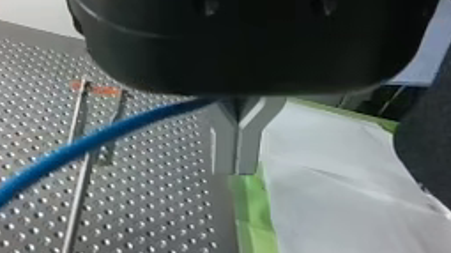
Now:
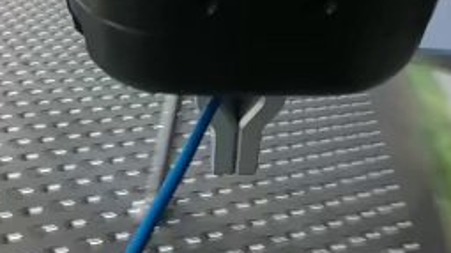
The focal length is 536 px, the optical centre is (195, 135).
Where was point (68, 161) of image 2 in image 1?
[5, 236]
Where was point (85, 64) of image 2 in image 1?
out of view
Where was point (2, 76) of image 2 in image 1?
out of view
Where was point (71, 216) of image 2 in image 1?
out of view
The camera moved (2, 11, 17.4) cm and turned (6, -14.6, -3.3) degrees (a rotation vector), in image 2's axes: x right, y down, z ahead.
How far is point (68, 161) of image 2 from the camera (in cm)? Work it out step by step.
Match in image 1: (5, 236)
Lens distortion: small
Corrected for the turn = (5, 236) rotated by (-6, 14.6, 3.3) degrees = (139, 281)
Shift in y = 281 - 161 = 120 px
Pixels from centre = 281 - 135 = 146 px
Depth = (focal length × move down - pixels from centre × move ahead) / shift = (536 × 11 - 146 × 17.4) / 120 = (5896 - 2540.4) / 120 = 3355.6 / 120 = 28.0 cm
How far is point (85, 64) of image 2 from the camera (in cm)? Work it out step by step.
Match in image 1: out of view, so can't triangulate
Depth ≈ 39.9 cm
